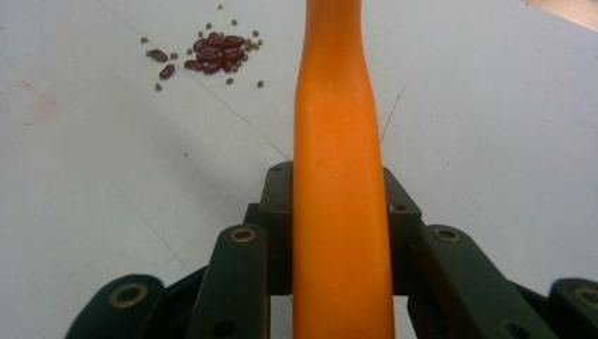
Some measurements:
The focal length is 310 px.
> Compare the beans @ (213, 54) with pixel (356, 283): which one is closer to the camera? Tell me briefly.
Checking the beans @ (213, 54) against pixel (356, 283), the one with less depth is pixel (356, 283).
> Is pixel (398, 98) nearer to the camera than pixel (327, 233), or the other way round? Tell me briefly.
Depth-wise, of pixel (327, 233) and pixel (398, 98), the nearer is pixel (327, 233).
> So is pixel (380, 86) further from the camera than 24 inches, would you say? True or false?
false
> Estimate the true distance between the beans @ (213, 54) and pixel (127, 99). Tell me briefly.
The 3D distance between the beans @ (213, 54) and pixel (127, 99) comes to 2.9 inches.
